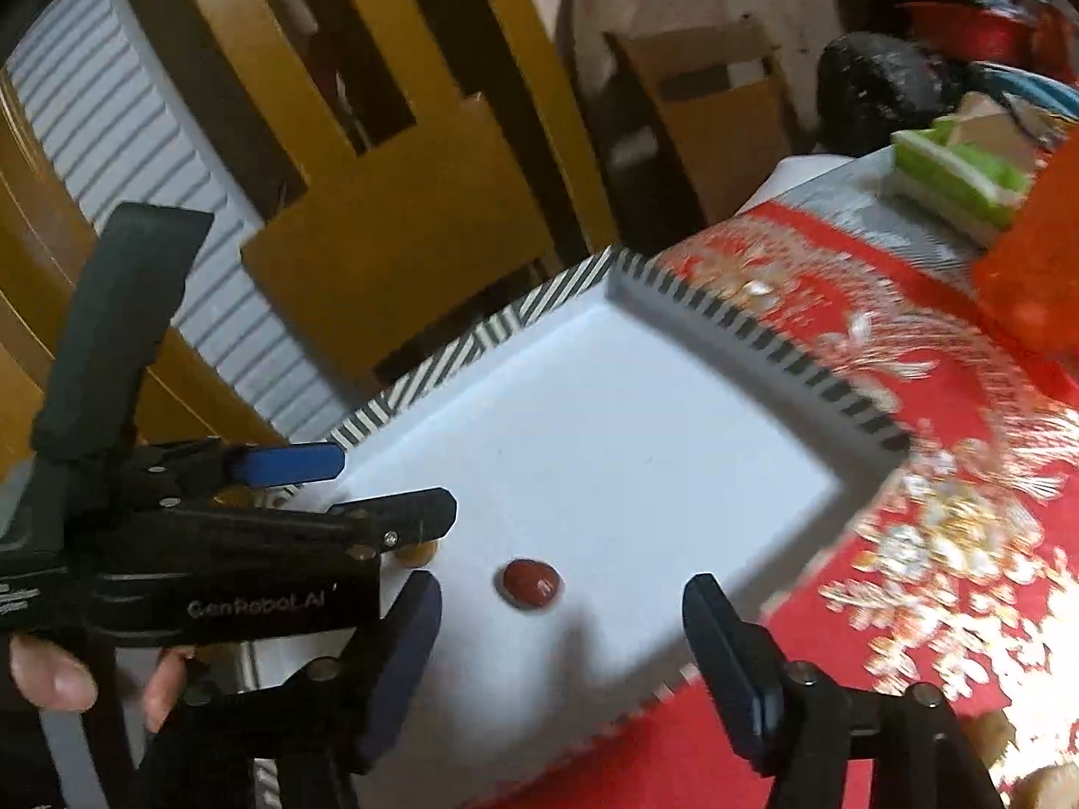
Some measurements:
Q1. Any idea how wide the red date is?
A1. 1.0 inches

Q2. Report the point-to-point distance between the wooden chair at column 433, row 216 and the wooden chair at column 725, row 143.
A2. 19.8 inches

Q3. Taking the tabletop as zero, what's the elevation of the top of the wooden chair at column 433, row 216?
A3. 4.0 inches

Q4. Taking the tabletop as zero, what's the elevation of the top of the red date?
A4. 0.6 inches

